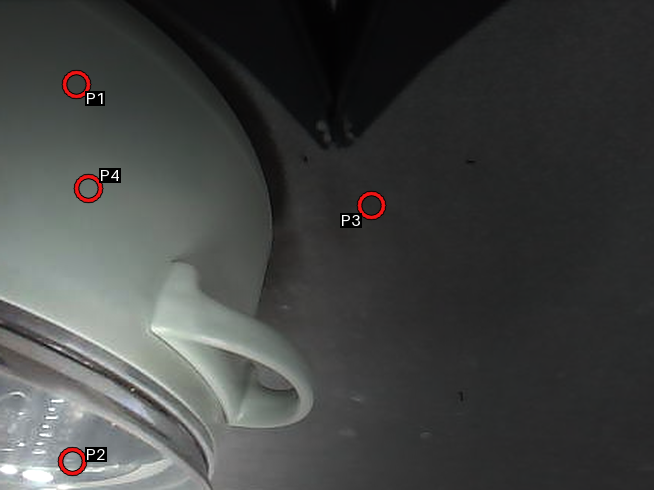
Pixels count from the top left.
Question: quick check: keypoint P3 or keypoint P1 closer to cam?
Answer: keypoint P1

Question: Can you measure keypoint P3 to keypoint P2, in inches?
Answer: ~7.2 in

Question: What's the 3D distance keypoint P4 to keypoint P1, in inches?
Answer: ~1.3 in

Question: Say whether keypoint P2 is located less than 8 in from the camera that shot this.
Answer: no

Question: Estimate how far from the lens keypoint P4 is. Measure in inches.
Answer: ~7.7 in

